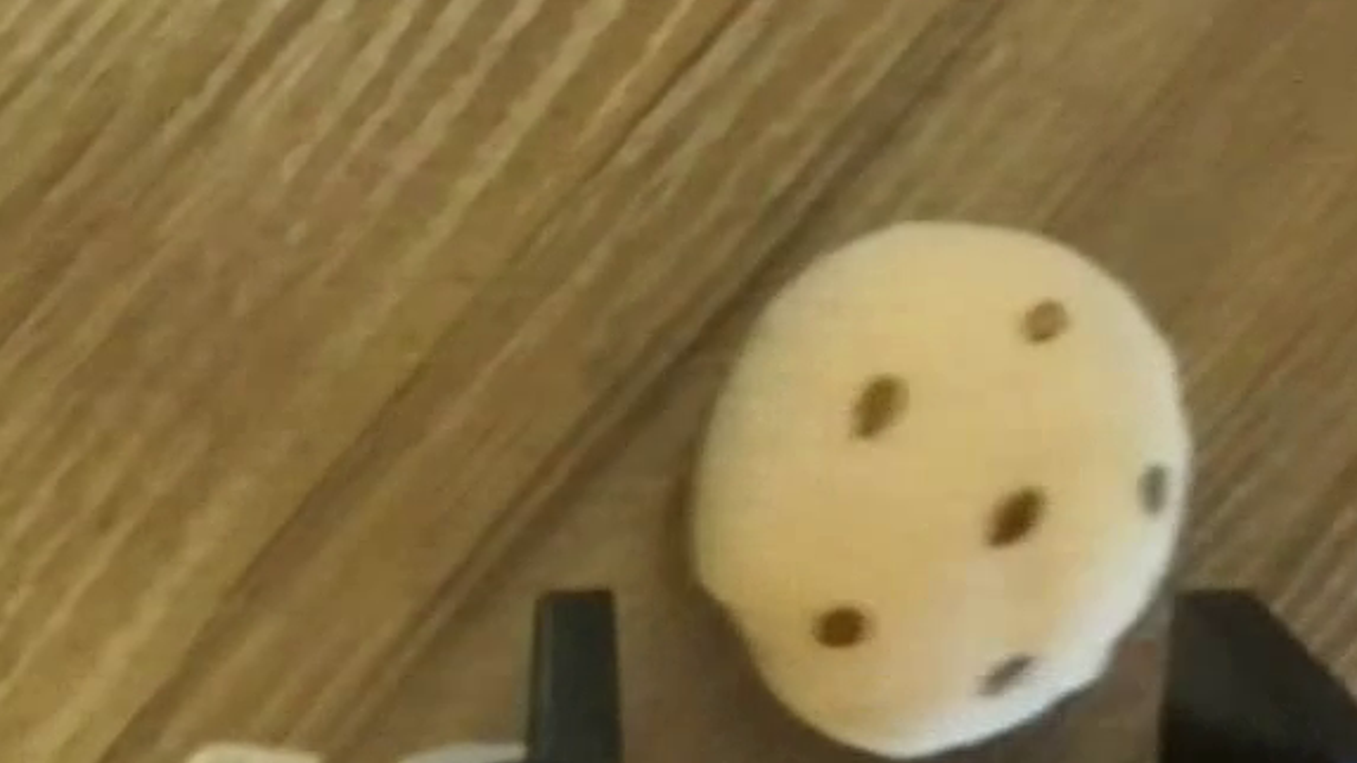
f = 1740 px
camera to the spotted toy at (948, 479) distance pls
Close to 7 in.
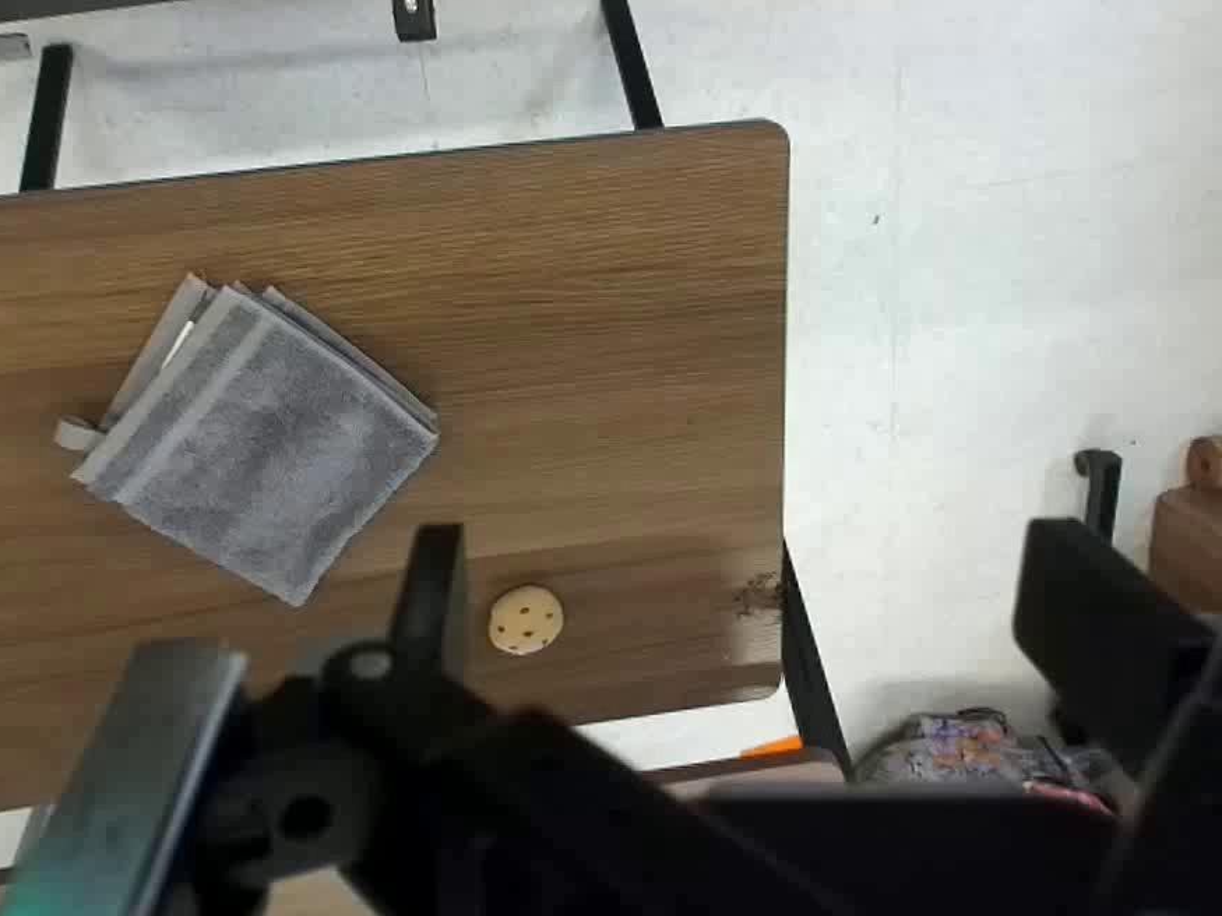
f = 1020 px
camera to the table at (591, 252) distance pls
Close to 26 in.
